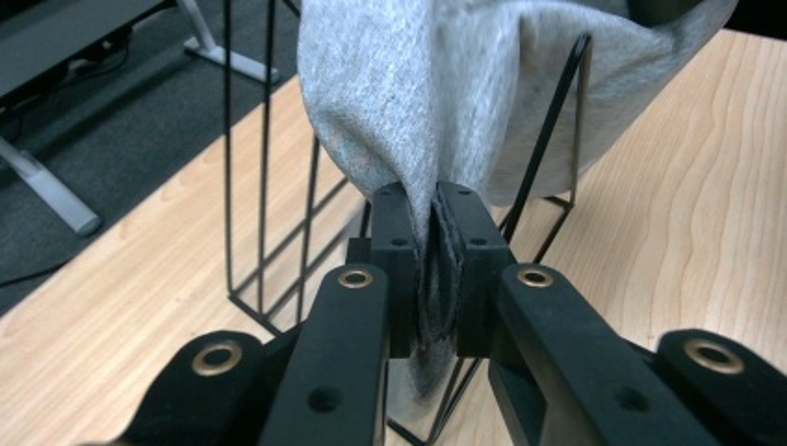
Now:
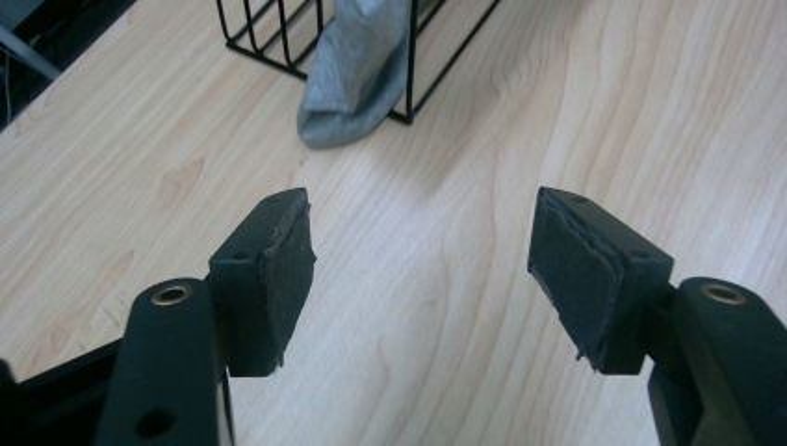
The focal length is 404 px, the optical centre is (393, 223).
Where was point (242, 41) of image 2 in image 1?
[246, 294]
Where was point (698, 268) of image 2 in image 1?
out of view
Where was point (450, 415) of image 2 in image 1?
out of view
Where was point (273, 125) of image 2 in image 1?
hidden
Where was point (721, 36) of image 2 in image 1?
hidden
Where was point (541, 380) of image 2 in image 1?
out of view
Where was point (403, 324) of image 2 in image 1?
out of view
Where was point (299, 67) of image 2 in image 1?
hidden
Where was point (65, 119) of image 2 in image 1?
[28, 361]
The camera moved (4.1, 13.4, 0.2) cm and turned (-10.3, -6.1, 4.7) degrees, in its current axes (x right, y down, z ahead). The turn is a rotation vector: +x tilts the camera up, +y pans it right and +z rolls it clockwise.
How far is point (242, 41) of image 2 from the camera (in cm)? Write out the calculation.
In image 1: (246, 294)
Lens distortion: small
Corrected for the turn = (246, 294) rotated by (10.3, 6.1, -4.7) degrees = (298, 229)
Shift in y = 229 - 41 = 188 px
Pixels from centre = 229 - 223 = 6 px
Depth = (focal length * move down - pixels from centre * move ahead) / shift = (404 * 13.4 - 6 * 0.2) / 188 = (5413.6 - 1.2) / 188 = 5412.4 / 188 = 28.8 cm
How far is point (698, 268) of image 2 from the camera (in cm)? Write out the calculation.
In image 1: out of view, so can't triangulate
Depth by eye ~ 16.4 cm
